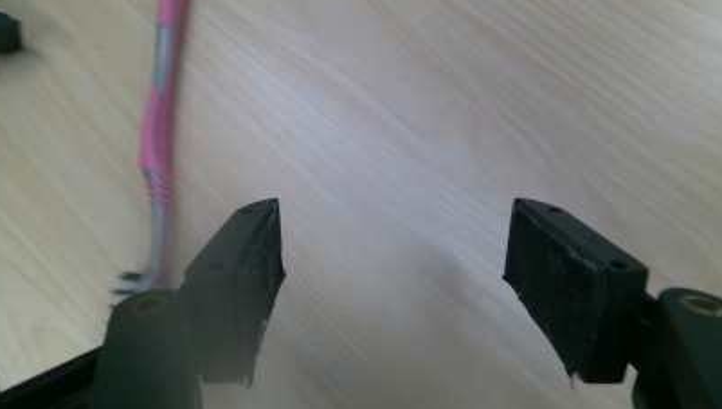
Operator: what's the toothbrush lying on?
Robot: the toothbrush is lying on a pale wood-look surface.
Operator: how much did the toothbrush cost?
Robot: can't tell from the photo
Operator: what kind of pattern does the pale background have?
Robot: a streaky wood grain
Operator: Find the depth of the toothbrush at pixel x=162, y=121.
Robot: ~17.0 cm
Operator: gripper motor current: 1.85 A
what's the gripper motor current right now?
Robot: 1.85 A
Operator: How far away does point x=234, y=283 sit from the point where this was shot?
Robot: ~6.8 cm
